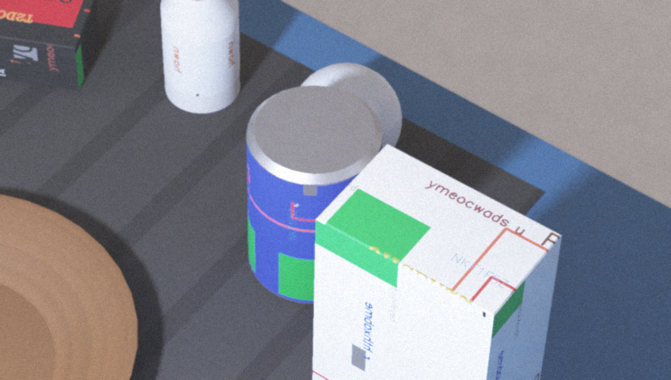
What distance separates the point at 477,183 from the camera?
1.294 metres

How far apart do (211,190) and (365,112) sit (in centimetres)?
14.7

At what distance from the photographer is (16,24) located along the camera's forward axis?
1322 millimetres

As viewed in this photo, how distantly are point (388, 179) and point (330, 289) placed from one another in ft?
0.211

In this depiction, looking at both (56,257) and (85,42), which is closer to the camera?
(56,257)

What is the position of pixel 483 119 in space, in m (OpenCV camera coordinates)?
(0.092, -0.044, 1.331)

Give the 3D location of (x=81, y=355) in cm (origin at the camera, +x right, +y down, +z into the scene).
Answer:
(-14.1, 9.2, 119.1)

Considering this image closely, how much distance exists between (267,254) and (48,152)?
0.177 meters

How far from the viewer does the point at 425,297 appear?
104.4 centimetres

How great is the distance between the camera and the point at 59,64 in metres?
1.323

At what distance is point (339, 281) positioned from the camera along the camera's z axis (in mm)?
1081

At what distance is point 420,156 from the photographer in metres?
1.308

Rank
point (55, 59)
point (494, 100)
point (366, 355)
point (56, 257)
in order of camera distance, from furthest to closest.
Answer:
point (494, 100), point (55, 59), point (56, 257), point (366, 355)

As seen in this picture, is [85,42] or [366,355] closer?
[366,355]

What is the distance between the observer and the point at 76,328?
47.38 inches

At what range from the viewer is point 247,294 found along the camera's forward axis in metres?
1.234

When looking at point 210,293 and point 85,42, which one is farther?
point 85,42

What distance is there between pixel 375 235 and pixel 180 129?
297 mm

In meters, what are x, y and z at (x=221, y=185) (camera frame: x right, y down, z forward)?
(-0.068, -0.003, 1.289)

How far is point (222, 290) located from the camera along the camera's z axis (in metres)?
1.236

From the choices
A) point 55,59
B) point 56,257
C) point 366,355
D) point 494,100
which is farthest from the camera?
point 494,100

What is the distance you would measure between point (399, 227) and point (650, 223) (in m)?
0.271

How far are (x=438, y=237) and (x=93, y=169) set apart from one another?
315 millimetres
